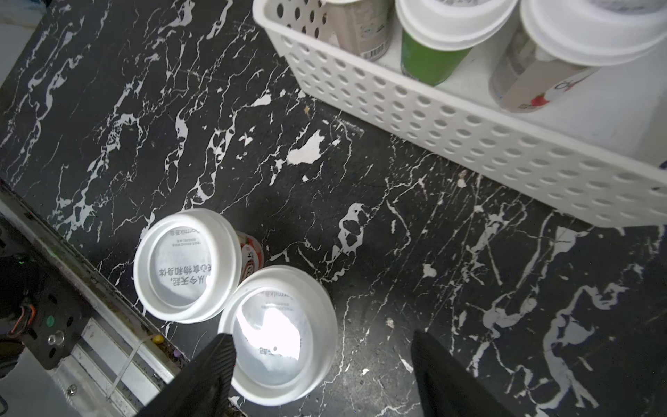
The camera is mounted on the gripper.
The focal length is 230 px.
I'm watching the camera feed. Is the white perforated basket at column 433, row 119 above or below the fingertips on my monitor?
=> above
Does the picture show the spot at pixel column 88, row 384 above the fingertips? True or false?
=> false
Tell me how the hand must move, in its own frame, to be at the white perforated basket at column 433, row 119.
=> 7.0 cm right, 7.0 cm up and 9.8 cm forward
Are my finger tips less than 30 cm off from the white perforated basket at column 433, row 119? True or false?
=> true
